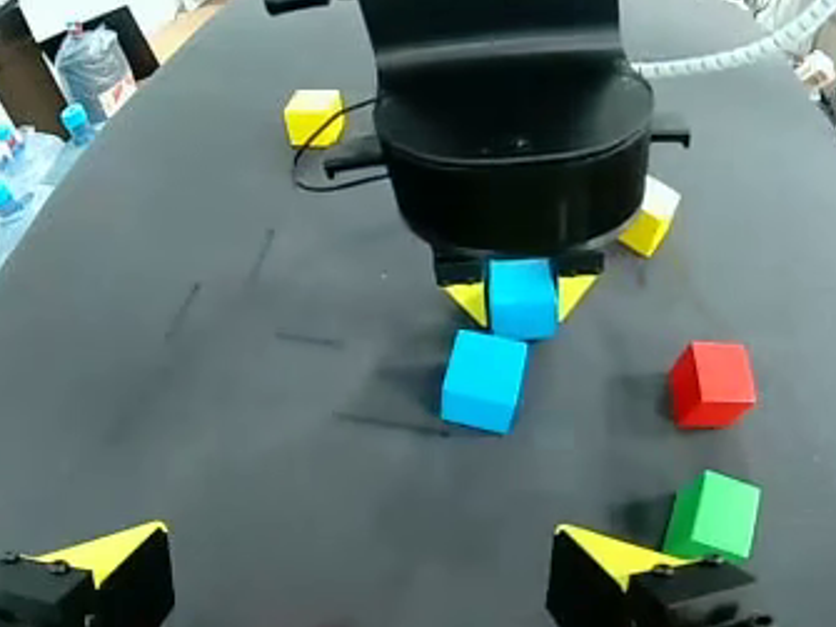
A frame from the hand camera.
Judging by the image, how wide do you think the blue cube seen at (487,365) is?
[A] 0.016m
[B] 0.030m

B

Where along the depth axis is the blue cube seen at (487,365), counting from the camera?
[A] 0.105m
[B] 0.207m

B

